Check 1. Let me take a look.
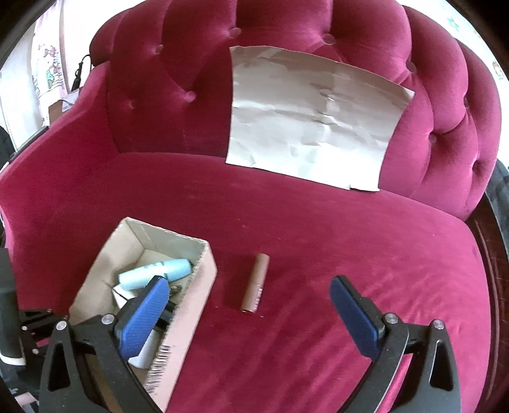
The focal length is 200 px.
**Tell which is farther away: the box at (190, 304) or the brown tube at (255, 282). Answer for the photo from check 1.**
The brown tube.

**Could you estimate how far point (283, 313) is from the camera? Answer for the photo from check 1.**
0.203 m.

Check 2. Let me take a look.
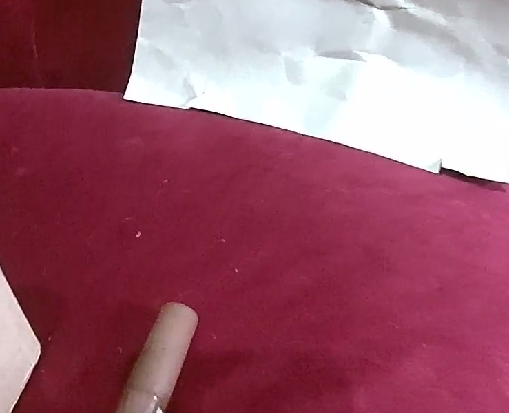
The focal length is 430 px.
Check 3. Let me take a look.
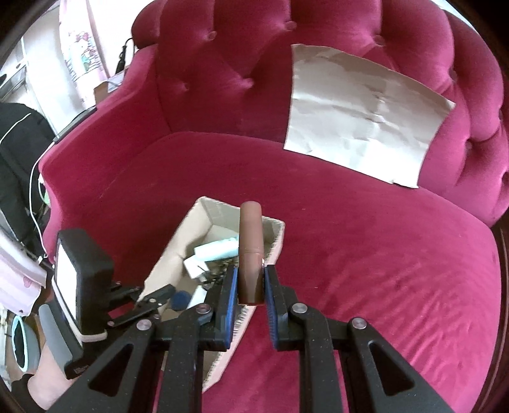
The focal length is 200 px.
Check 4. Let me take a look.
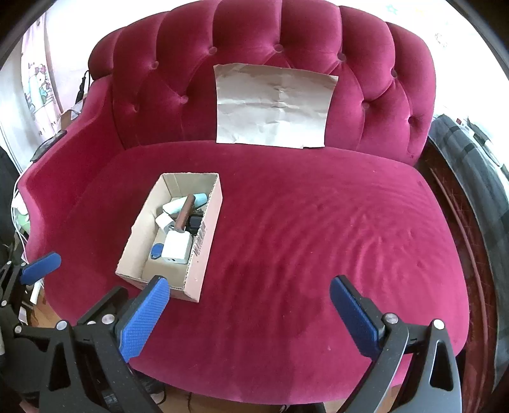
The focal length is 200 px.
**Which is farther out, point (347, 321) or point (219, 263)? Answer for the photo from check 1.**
Point (219, 263).

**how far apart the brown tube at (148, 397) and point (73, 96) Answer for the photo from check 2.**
0.283 m.

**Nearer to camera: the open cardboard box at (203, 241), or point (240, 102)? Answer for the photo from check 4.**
The open cardboard box at (203, 241).

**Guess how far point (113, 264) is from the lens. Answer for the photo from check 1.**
0.188 m.

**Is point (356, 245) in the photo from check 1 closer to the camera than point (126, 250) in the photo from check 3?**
Yes.

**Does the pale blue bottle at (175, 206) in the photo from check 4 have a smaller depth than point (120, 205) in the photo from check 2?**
No.

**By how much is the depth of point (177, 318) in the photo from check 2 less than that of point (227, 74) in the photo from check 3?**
0.196 m.

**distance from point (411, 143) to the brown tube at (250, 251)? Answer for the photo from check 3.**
0.394 m.

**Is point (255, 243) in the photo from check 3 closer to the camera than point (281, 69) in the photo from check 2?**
Yes.

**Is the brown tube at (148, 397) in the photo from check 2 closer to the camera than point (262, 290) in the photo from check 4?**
Yes.

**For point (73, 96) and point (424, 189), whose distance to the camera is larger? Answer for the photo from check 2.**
Point (73, 96).

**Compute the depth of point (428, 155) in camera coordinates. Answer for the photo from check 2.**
0.292 m.

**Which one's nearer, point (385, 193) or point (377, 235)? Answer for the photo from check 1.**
Point (377, 235).

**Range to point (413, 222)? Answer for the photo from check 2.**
0.239 m.

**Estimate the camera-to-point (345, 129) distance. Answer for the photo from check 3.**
0.324 m.

